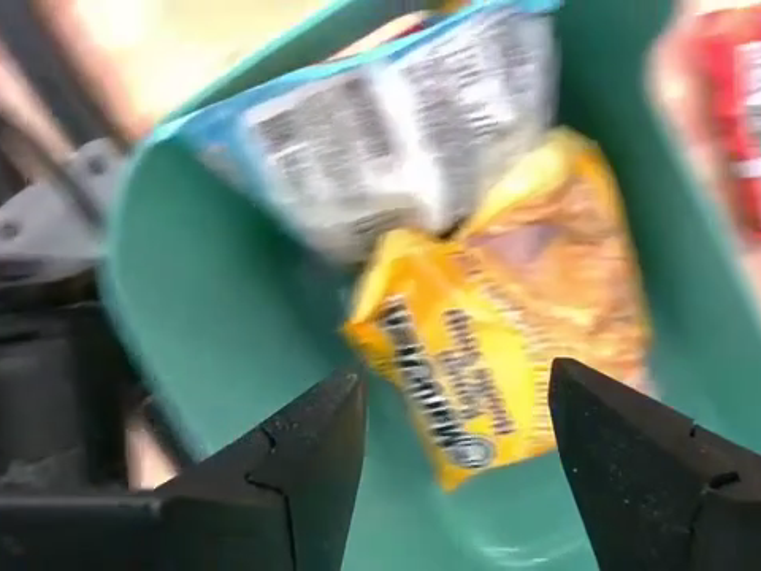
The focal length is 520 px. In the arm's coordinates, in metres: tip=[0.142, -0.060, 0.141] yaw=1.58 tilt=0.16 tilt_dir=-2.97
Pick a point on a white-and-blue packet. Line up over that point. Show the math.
White-and-blue packet: at (392, 127)
Going straight down, the gripper lands at: (444, 291)
Gap right in the image ~ -0.017 m
Gap up in the image ~ 0.058 m
Image right, in the arm's axes = (cos(yaw), sin(yaw)) = (cos(1.58), sin(1.58)) = (-0.009, 1.000)
Image up, in the arm's axes = (-sin(yaw), cos(yaw)) = (-1.000, -0.009)
Move = gap right * image right + gap up * image up = -0.017 * (-0.009, 1.000) + 0.058 * (-1.000, -0.009) = (-0.058, -0.018) m
Goal = tip + move = (0.142, -0.060) + (-0.058, -0.018) = (0.084, -0.078) m
Length of the move = sqrt((-0.058)**2 + (-0.018)**2) = 0.061 m
Lined up before moving (within 0.02 m)? 0.061 >= 0.02, so no
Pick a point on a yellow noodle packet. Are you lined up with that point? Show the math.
Yellow noodle packet: at (519, 319)
Going straight down, the gripper lands at: (444, 291)
Gap right in the image ~ 0.032 m
Gap up in the image ~ -0.012 m
Image right, in the arm's axes = (cos(yaw), sin(yaw)) = (cos(1.58), sin(1.58)) = (-0.009, 1.000)
Image up, in the arm's axes = (-sin(yaw), cos(yaw)) = (-1.000, -0.009)
Move = gap right * image right + gap up * image up = 0.032 * (-0.009, 1.000) + (-0.012) * (-1.000, -0.009) = (0.012, 0.032) m
Goal = tip + move = (0.142, -0.060) + (0.012, 0.032) = (0.154, -0.028) m
Length of the move = sqrt(0.012**2 + 0.032**2) = 0.034 m
Lined up (within 0.02 m)? 0.034 >= 0.02, so no
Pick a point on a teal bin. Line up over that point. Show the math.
Teal bin: at (219, 302)
Going straight down, the gripper lands at: (444, 291)
Gap right in the image ~ -0.085 m
Gap up in the image ~ -0.001 m
Image right, in the arm's axes = (cos(yaw), sin(yaw)) = (cos(1.58), sin(1.58)) = (-0.009, 1.000)
Image up, in the arm's axes = (-sin(yaw), cos(yaw)) = (-1.000, -0.009)
Move = gap right * image right + gap up * image up = -0.085 * (-0.009, 1.000) + (-0.001) * (-1.000, -0.009) = (0.002, -0.085) m
Goal = tip + move = (0.142, -0.060) + (0.002, -0.085) = (0.144, -0.145) m
Length of the move = sqrt(0.002**2 + (-0.085)**2) = 0.085 m
Lined up before moving (within 0.02 m)? 0.085 >= 0.02, so no
